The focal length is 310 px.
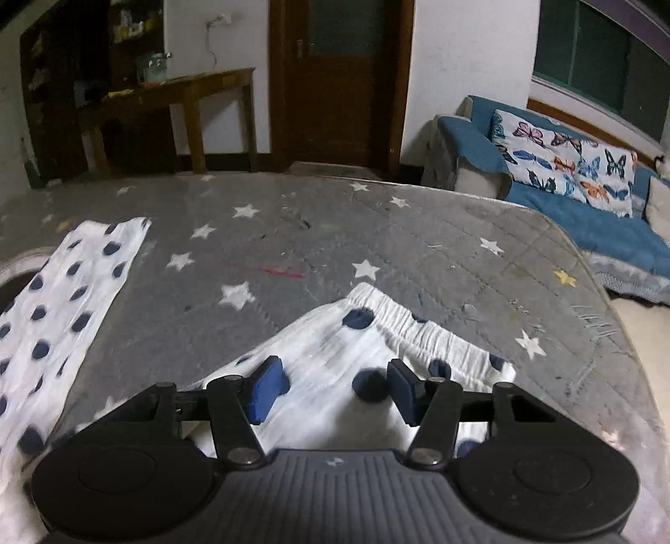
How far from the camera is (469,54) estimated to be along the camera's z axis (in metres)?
1.29

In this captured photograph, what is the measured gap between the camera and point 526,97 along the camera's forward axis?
1.37 meters

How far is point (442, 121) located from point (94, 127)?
6.155ft

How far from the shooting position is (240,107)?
175.3cm

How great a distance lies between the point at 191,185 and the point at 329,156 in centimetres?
197.5

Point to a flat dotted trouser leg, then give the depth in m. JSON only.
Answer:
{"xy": [70, 301], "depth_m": 0.191}

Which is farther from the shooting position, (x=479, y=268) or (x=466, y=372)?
(x=479, y=268)

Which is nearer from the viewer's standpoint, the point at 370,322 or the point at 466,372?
the point at 466,372

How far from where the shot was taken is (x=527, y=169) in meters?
1.29

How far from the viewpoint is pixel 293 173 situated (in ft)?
6.61

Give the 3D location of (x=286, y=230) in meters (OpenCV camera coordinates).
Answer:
(-0.042, -0.053, 0.265)

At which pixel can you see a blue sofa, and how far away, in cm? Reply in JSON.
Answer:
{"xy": [586, 209], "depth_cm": 119.3}

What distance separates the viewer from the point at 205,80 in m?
1.10

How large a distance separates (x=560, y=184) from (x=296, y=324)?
68.65 inches

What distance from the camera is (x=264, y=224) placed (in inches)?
10.77

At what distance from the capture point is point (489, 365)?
13.8 centimetres

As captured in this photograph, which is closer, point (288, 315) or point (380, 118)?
point (288, 315)

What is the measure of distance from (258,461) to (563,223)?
1457 millimetres

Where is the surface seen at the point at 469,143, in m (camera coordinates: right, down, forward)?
(0.529, -0.582, 1.039)
